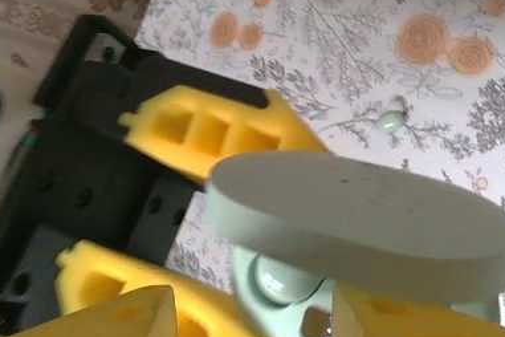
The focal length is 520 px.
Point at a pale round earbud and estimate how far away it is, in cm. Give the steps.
Location: (284, 283)
Endpoints: (253, 273), (312, 295)
Size in pixels = sqrt((312 - 253)^2 + (295 - 273)^2) = 63 px
Actual size ≈ 1.3 cm
Distance = focal length * actual size / size in pixels = 520 * 1.3 / 63 = 10.7 cm
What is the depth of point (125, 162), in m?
0.168
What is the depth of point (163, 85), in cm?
14.3
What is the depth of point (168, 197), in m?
0.185
